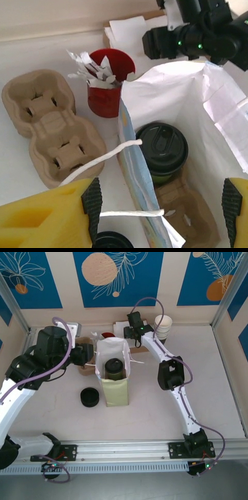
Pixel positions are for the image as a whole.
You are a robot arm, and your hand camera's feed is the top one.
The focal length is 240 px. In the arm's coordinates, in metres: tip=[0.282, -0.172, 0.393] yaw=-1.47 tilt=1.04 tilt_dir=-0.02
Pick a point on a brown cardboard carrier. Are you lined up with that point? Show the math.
Brown cardboard carrier: at (200, 214)
Going straight down, the gripper lands at: (118, 240)
Error right in the picture ~ 0.137 m
Error up in the picture ~ 0.041 m
Picture right, in the arm's axes = (cos(yaw), sin(yaw)) = (cos(-1.47), sin(-1.47)) = (0.101, -0.995)
Picture up, in the arm's axes = (-sin(yaw), cos(yaw)) = (0.995, 0.101)
Move = error right * picture right + error up * picture up = 0.137 * (0.101, -0.995) + 0.041 * (0.995, 0.101) = (0.055, -0.132) m
Goal = tip + move = (0.282, -0.172) + (0.055, -0.132) = (0.337, -0.304) m
Length of the move = sqrt(0.055**2 + (-0.132)**2) = 0.143 m
Lined up (within 0.02 m)? 0.143 >= 0.02, so no
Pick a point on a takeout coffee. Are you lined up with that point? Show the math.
Takeout coffee: at (162, 146)
Going straight down, the gripper lands at: (118, 240)
Error right in the picture ~ 0.053 m
Error up in the picture ~ 0.123 m
Picture right, in the arm's axes = (cos(yaw), sin(yaw)) = (cos(-1.47), sin(-1.47)) = (0.101, -0.995)
Picture up, in the arm's axes = (-sin(yaw), cos(yaw)) = (0.995, 0.101)
Move = error right * picture right + error up * picture up = 0.053 * (0.101, -0.995) + 0.123 * (0.995, 0.101) = (0.128, -0.040) m
Goal = tip + move = (0.282, -0.172) + (0.128, -0.040) = (0.410, -0.212) m
Length of the move = sqrt(0.128**2 + (-0.040)**2) = 0.134 m
Lined up (within 0.02 m)? 0.134 >= 0.02, so no
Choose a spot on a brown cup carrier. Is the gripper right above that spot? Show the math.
Brown cup carrier: at (52, 128)
Going straight down, the gripper lands at: (118, 240)
Error right in the picture ~ -0.121 m
Error up in the picture ~ 0.154 m
Picture right, in the arm's axes = (cos(yaw), sin(yaw)) = (cos(-1.47), sin(-1.47)) = (0.101, -0.995)
Picture up, in the arm's axes = (-sin(yaw), cos(yaw)) = (0.995, 0.101)
Move = error right * picture right + error up * picture up = -0.121 * (0.101, -0.995) + 0.154 * (0.995, 0.101) = (0.141, 0.136) m
Goal = tip + move = (0.282, -0.172) + (0.141, 0.136) = (0.423, -0.036) m
Length of the move = sqrt(0.141**2 + 0.136**2) = 0.196 m
Lined up (within 0.02 m)? 0.196 >= 0.02, so no
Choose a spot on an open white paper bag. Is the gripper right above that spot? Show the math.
Open white paper bag: at (231, 119)
Going straight down, the gripper lands at: (118, 240)
Error right in the picture ~ 0.114 m
Error up in the picture ~ 0.118 m
Picture right, in the arm's axes = (cos(yaw), sin(yaw)) = (cos(-1.47), sin(-1.47)) = (0.101, -0.995)
Picture up, in the arm's axes = (-sin(yaw), cos(yaw)) = (0.995, 0.101)
Move = error right * picture right + error up * picture up = 0.114 * (0.101, -0.995) + 0.118 * (0.995, 0.101) = (0.129, -0.102) m
Goal = tip + move = (0.282, -0.172) + (0.129, -0.102) = (0.411, -0.274) m
Length of the move = sqrt(0.129**2 + (-0.102)**2) = 0.164 m
Lined up (within 0.02 m)? 0.164 >= 0.02, so no
